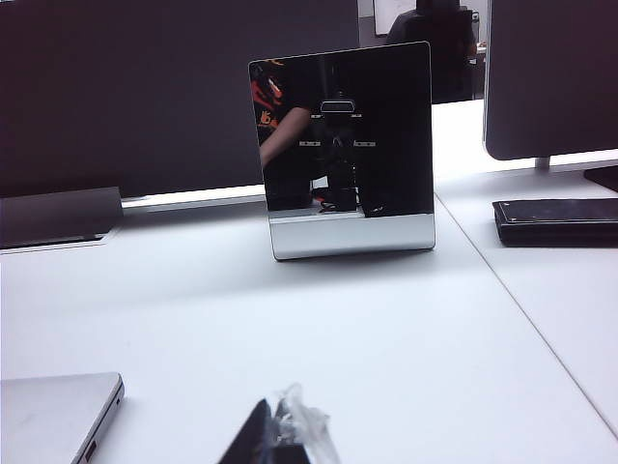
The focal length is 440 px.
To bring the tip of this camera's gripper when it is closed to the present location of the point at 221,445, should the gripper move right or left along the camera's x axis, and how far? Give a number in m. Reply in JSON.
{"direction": "left", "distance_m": 0.055}

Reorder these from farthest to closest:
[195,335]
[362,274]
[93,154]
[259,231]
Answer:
[93,154], [259,231], [362,274], [195,335]

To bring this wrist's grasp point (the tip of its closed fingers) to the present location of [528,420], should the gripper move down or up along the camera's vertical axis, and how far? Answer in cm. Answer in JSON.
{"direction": "down", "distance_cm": 9.2}

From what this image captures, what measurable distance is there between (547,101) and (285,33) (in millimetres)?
442

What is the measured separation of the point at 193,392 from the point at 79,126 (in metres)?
0.572

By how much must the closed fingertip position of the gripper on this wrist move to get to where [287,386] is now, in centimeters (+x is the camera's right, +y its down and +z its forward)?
(-1.3, 8.7, 25.5)

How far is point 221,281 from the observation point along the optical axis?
0.519 metres

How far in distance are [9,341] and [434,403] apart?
0.414 m

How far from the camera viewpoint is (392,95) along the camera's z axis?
0.486 m

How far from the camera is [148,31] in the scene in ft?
2.234

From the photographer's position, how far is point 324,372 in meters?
0.361

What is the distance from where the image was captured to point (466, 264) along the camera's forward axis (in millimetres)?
500

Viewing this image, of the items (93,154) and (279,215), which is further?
(93,154)

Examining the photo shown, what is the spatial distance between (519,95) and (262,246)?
1.612ft

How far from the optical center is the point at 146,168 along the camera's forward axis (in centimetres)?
77.0

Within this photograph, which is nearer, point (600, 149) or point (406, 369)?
point (406, 369)

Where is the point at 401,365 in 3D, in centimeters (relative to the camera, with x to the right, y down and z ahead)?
(7.1, 11.0, 35.9)

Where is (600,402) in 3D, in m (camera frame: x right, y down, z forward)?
(0.199, 0.120, 0.307)

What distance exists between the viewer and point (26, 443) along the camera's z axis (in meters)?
0.288

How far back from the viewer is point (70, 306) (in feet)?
1.633

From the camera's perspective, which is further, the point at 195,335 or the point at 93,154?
the point at 93,154

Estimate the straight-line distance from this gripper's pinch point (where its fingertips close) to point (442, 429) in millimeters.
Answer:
245

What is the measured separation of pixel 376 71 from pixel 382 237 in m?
0.191

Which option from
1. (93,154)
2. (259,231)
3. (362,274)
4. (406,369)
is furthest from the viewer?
(93,154)

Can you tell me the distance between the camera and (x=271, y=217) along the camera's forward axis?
1.751 feet

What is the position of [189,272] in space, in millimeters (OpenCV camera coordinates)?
(-155, 52, 547)

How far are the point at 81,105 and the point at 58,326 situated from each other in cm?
41.7
